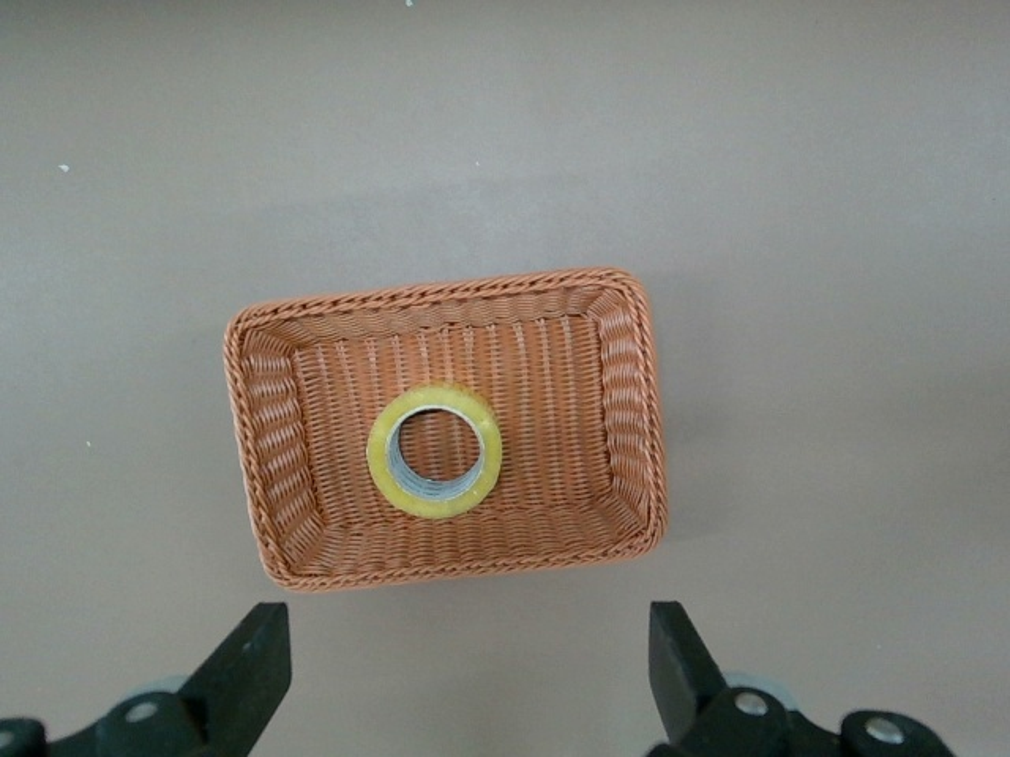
How far away does the brown basket sit from the point where this was shot? I need it in centimetres. Number only.
54.6
How far away does the tape sit from the point where this was shot? I need it in centimetres. Number only.
51.7
Teleop here, how wide is the tape so I can set the jaws? I need it in centimetres. Number only.
11.1
the brown basket broader than 17 centimetres
Write 1 for yes and 0 for no.
1
